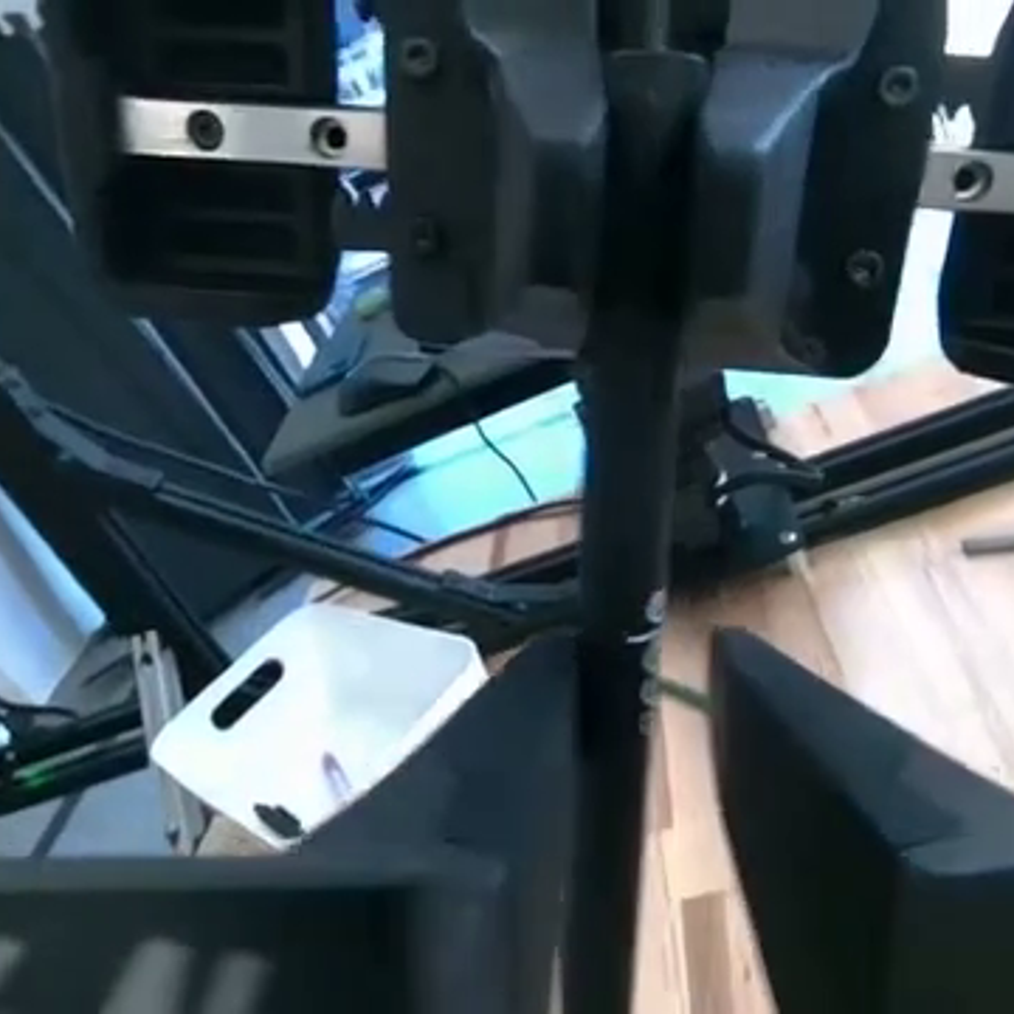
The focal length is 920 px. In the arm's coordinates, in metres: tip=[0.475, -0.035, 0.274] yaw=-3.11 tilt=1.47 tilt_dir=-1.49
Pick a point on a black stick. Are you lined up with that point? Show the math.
Black stick: pixel (632, 170)
Going straight down, the gripper lands at: (655, 662)
Error right in the image ≈ 0.017 m (measured in the arm's xy plane; from this camera angle, the point appears left of the landing spot)
Error up in the image ≈ 0.008 m
Image right, in the arm's axes = (cos(yaw), sin(yaw)) = (cos(-3.11), sin(-3.11)) = (-1.000, -0.032)
Image up, in the arm's axes = (-sin(yaw), cos(yaw)) = (0.032, -1.000)
Move = error right × image right + error up × image up = 0.017 × (-1.000, -0.032) + 0.008 × (0.032, -1.000) = (-0.017, -0.009) m
Goal = tip + move = (0.475, -0.035) + (-0.017, -0.009) = (0.458, -0.044) m
Distance to move = √((-0.017)² + (-0.009)²) = 0.019 m
Lined up (within 0.02 m)? 0.019 < 0.02, so yes
